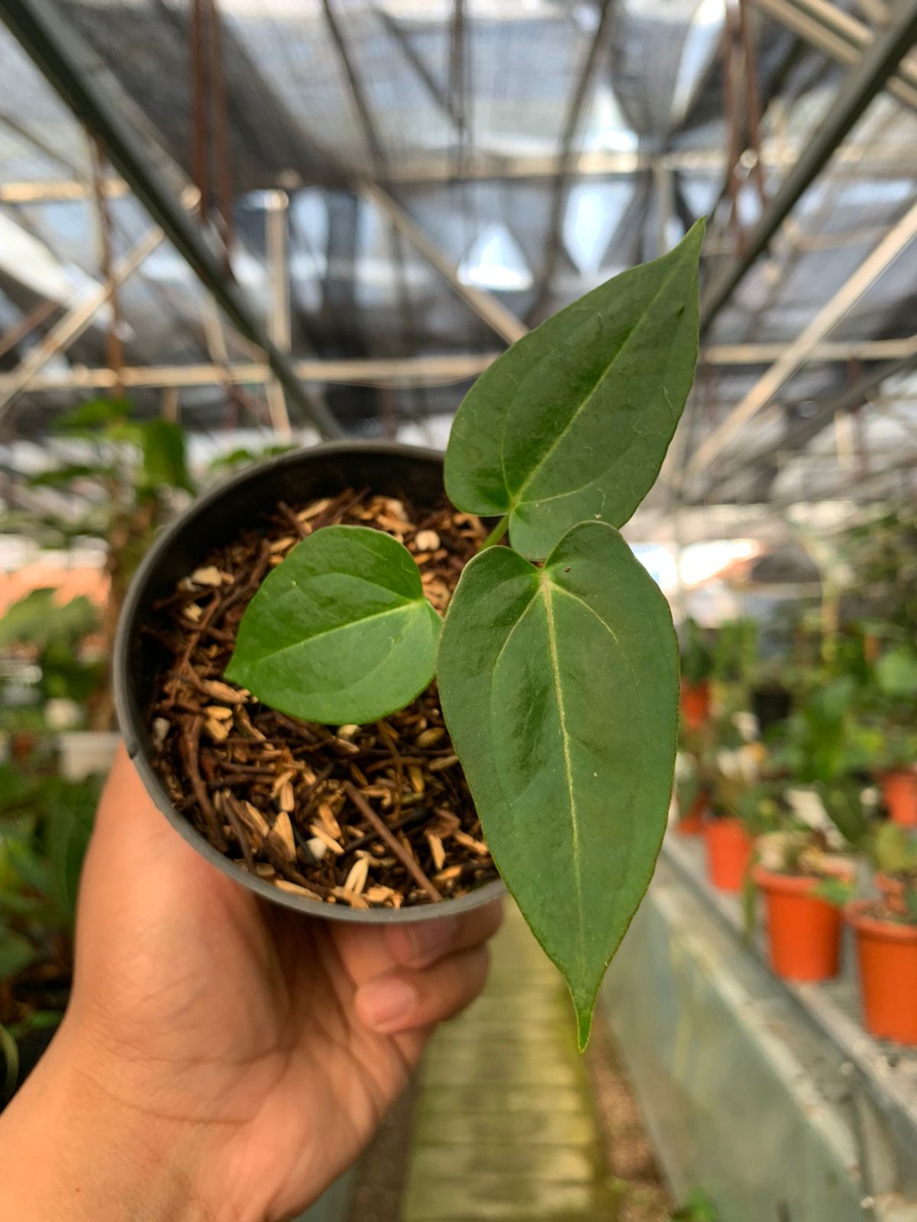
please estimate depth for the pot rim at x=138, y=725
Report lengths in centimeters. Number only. 26.2
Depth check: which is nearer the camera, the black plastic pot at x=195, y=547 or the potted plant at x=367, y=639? potted plant
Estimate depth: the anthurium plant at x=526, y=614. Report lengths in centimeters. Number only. 22.0
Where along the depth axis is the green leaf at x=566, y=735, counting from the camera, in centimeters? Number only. 20.9
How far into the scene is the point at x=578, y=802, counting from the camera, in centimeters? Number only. 20.3
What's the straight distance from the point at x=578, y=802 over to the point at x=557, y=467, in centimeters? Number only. 7.7
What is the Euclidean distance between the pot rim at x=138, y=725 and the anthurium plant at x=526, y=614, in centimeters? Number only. 10.6
